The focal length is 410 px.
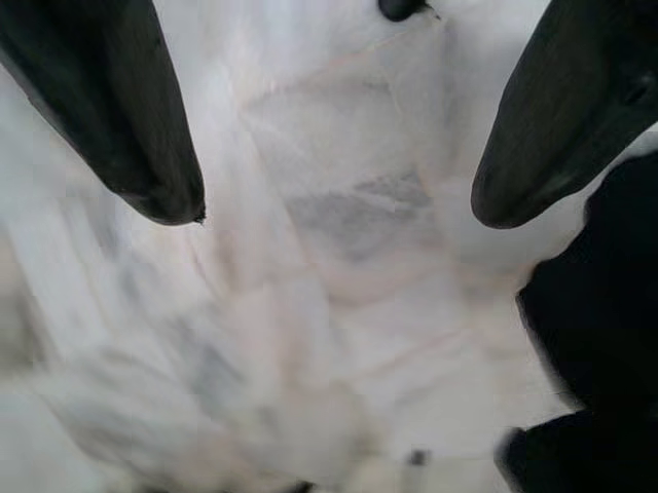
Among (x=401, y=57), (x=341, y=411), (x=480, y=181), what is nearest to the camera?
(x=480, y=181)

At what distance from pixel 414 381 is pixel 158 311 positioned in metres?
0.538

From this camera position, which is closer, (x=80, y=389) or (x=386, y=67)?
(x=386, y=67)

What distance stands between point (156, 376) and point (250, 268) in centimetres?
32.4

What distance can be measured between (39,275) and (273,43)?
25.03 inches

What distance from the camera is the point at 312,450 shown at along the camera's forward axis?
2.986 ft

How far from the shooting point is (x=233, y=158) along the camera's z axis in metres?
0.710

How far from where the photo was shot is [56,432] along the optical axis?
3.032 ft

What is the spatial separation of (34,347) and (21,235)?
0.242 metres

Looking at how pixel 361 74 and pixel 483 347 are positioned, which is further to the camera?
pixel 483 347

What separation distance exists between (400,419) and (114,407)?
2.033 ft

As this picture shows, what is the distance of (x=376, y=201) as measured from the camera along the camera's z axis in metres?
0.736

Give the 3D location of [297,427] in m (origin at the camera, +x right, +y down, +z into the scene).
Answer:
(-0.067, 0.380, 0.891)

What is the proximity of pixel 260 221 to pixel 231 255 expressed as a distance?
8.8 cm

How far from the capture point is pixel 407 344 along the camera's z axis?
0.836 m

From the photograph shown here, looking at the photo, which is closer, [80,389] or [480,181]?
[480,181]

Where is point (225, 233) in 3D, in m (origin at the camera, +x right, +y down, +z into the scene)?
(-0.190, -0.035, 0.762)

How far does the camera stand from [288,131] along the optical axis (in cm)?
68.9

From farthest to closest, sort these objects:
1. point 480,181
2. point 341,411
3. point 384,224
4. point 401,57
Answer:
point 341,411 > point 384,224 > point 401,57 > point 480,181

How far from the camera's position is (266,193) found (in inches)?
28.80

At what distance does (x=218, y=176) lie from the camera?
723 mm

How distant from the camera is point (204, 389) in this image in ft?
2.853

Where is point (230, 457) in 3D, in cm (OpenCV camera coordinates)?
(-22.1, 46.3, 92.6)
